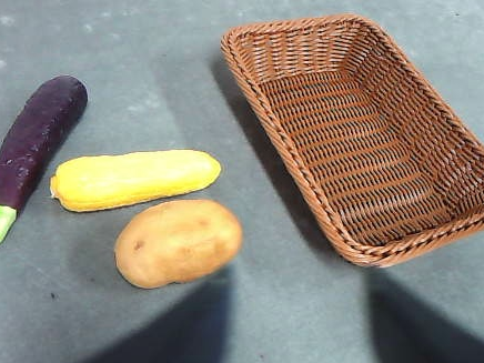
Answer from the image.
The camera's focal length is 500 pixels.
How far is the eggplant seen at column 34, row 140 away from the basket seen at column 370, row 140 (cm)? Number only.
31.1

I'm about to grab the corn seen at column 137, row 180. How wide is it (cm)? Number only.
4.2

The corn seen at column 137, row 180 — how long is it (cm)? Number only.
13.4

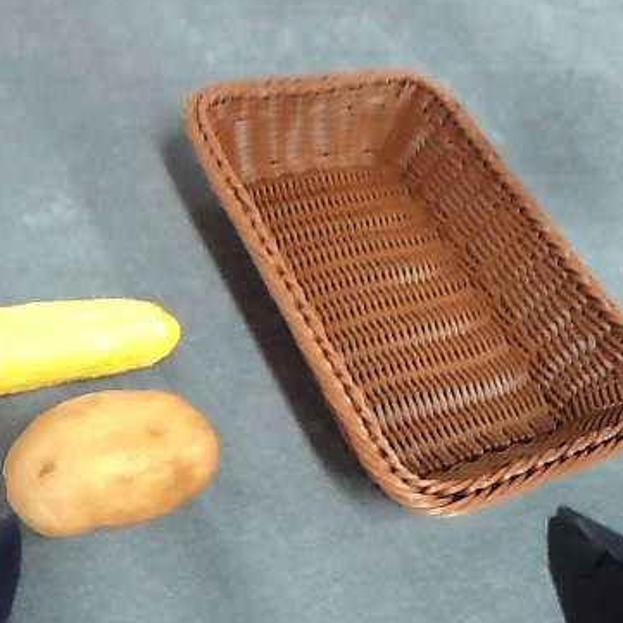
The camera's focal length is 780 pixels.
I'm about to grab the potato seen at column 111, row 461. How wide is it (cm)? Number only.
5.9

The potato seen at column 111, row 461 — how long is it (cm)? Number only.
9.3

